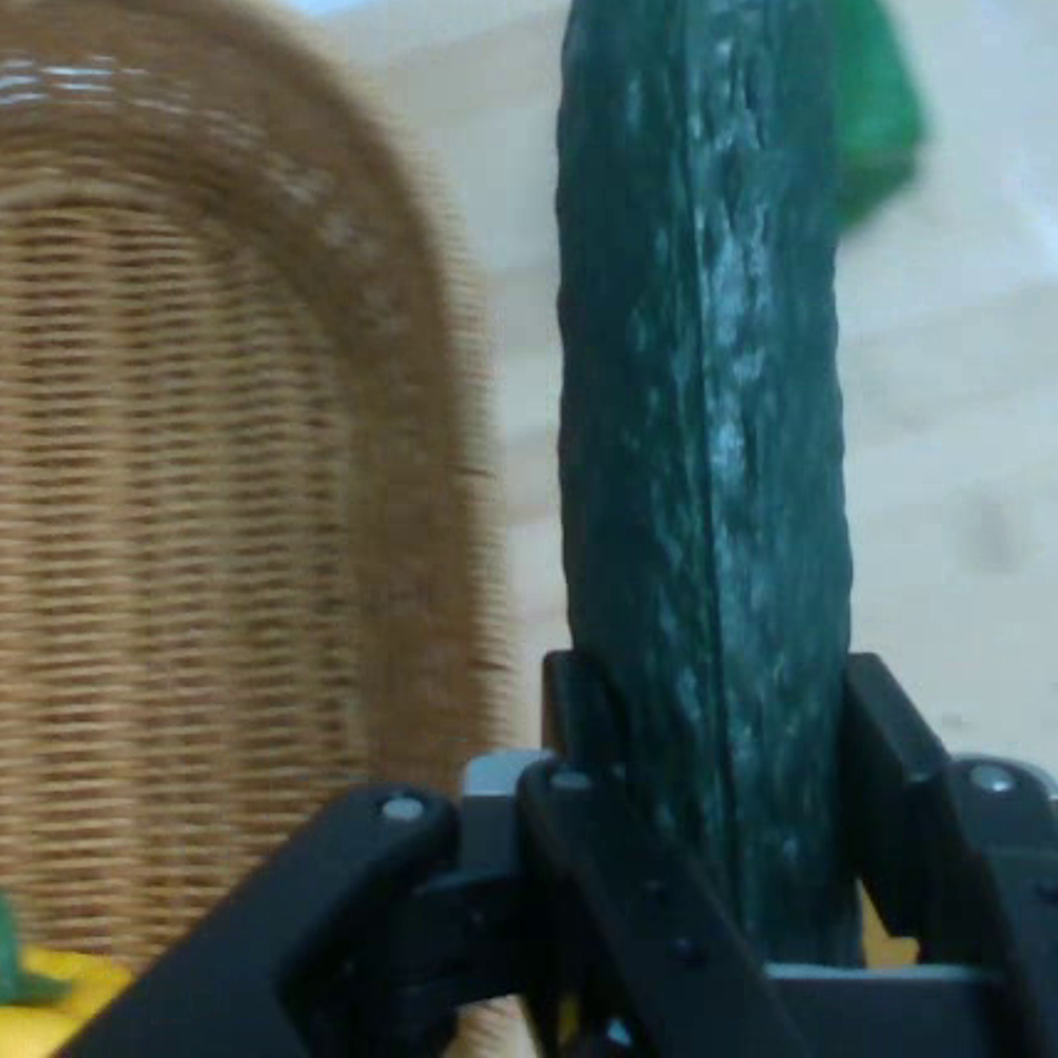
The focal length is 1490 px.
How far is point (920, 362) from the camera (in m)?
0.40
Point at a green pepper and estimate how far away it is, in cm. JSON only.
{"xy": [871, 82], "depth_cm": 36.4}
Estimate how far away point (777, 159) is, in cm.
16.2
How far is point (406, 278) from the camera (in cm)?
37.2
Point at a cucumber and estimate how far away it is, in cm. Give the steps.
Location: (703, 364)
Edge pixels: (563, 422), (842, 414)
Size in the image = sqrt((842 - 563)^2 + (422 - 414)^2) = 279 px
Physical size ≈ 3.1 cm
Depth = focal length * physical size / size in the image = 1490 * 3.1 / 279 = 16.6 cm
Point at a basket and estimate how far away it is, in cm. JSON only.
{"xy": [48, 614], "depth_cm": 41.1}
